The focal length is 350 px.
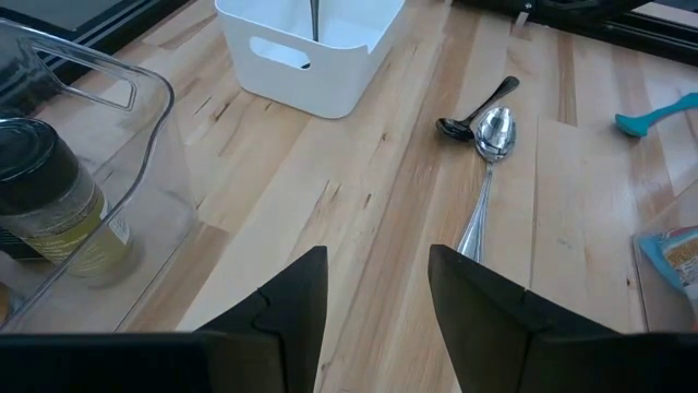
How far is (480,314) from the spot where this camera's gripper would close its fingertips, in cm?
4.0

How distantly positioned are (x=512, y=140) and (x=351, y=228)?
0.183m

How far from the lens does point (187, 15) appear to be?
431mm

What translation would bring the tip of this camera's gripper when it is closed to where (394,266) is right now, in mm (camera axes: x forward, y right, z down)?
(155, 22, 31)

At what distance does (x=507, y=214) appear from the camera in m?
0.303

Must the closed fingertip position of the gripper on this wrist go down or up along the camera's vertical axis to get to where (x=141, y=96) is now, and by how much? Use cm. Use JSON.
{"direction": "up", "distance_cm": 8.2}

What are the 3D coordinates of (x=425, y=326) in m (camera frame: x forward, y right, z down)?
(0.240, 0.051, 0.087)

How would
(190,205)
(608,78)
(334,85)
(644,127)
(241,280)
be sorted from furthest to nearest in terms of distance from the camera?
(608,78)
(644,127)
(334,85)
(190,205)
(241,280)

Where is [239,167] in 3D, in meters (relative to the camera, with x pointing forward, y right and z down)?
(0.303, -0.096, -0.028)

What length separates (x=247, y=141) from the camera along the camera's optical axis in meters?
0.322

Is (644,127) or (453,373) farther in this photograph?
(644,127)

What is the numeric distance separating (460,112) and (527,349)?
0.350m

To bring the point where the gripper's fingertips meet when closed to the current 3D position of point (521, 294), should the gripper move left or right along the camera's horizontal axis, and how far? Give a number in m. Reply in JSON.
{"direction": "right", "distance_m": 0.025}

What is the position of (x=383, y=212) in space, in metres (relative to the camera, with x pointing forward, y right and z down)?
(0.292, 0.026, 0.010)

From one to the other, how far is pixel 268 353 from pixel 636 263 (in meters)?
0.342

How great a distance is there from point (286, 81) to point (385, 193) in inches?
5.49

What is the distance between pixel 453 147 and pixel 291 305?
0.307 m

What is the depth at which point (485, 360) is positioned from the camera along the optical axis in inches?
2.86

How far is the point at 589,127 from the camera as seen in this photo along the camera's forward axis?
38.4 centimetres

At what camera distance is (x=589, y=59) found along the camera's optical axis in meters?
0.468

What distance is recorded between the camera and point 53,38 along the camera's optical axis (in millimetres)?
208

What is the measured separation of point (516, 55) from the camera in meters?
0.457

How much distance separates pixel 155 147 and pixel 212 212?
0.101 meters

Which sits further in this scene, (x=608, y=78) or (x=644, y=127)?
(x=608, y=78)

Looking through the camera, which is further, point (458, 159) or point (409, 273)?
point (458, 159)

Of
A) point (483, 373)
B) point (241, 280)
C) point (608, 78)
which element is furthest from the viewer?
point (608, 78)

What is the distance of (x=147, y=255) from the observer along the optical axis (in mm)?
248
